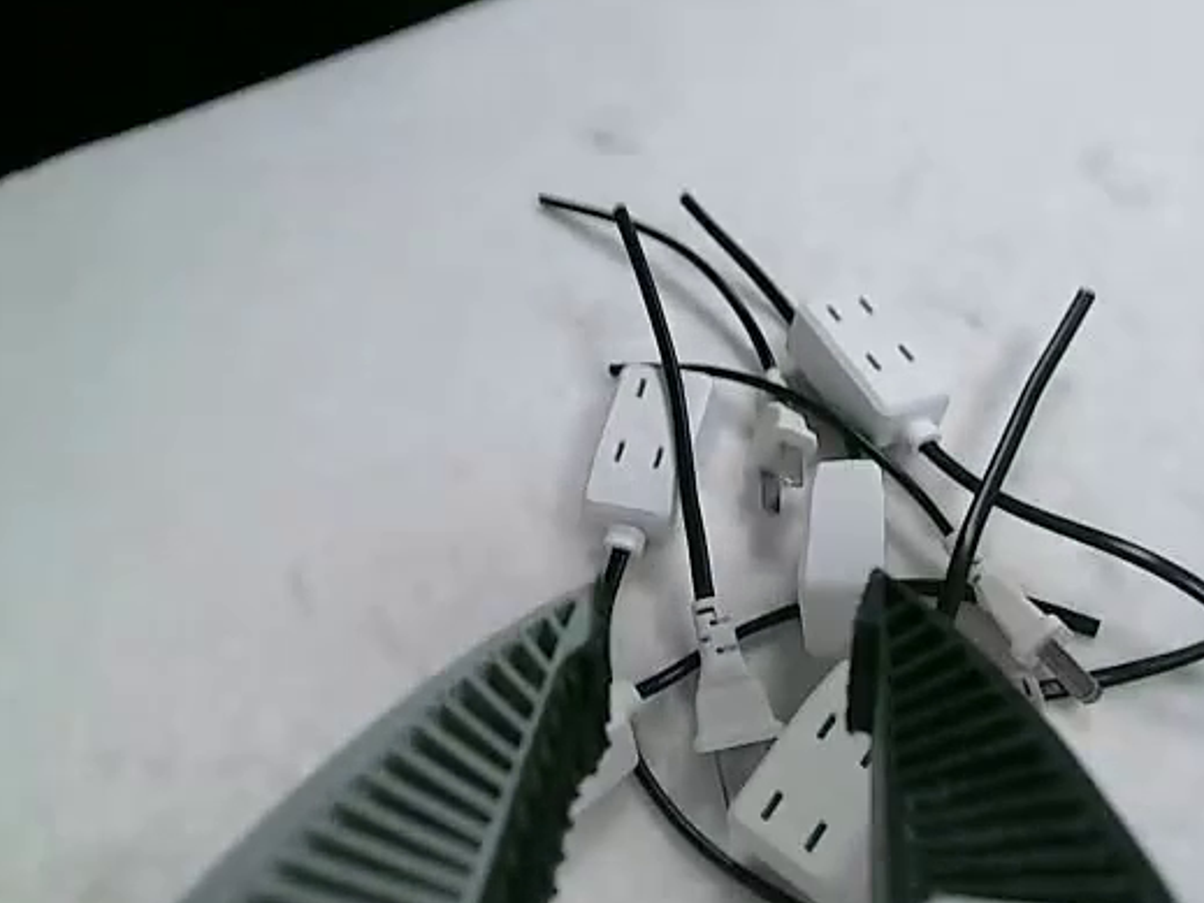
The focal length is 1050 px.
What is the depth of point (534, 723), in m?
0.10
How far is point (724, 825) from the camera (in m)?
0.25
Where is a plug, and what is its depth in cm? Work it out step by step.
Location: (857, 356)
Edge pixels: (803, 307), (939, 423)
Size in pixels = sqrt((939 - 803)^2 + (423 - 307)^2) = 179 px
Real size: about 4.8 cm
Distance from the camera = focal length * real size / size in pixels = 1050 * 4.8 / 179 = 28.2 cm
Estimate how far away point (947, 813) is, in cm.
8.8
